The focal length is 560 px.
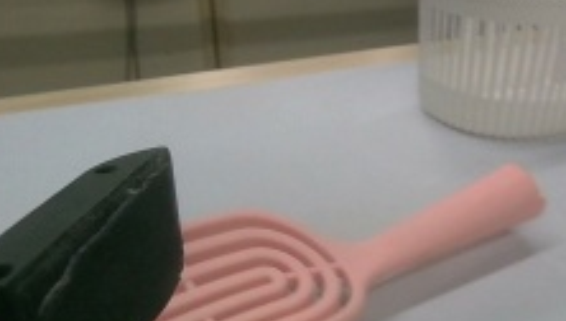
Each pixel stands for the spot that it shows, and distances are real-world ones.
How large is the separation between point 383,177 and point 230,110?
0.141 meters

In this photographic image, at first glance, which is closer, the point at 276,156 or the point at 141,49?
the point at 276,156

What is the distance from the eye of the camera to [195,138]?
37.9cm

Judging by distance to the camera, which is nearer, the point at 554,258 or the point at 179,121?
the point at 554,258

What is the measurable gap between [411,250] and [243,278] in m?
0.072

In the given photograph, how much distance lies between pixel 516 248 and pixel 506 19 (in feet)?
0.461

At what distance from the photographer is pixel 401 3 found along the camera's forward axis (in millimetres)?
1739

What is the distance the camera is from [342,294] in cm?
20.6

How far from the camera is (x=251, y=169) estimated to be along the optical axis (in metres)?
0.343

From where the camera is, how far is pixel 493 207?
0.243 meters

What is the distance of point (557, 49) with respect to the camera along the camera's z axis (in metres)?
0.318

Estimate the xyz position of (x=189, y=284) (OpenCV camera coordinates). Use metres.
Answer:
(-0.031, 0.042, 0.201)

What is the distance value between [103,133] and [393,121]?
19.6 cm

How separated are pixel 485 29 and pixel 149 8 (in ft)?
4.144

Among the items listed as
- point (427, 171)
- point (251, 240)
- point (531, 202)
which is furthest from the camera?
point (427, 171)

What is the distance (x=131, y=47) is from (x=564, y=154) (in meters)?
1.310

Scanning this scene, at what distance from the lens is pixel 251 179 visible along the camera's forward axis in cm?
33.2

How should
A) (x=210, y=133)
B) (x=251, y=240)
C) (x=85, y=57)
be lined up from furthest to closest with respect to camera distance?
(x=85, y=57)
(x=210, y=133)
(x=251, y=240)

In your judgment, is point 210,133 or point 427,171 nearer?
point 427,171

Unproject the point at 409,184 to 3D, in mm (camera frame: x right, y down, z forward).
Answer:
(74, 14, 318)

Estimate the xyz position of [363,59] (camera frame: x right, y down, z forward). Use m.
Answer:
(0.085, -0.106, 0.577)

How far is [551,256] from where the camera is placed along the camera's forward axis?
0.832ft

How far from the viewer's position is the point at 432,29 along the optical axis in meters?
0.359
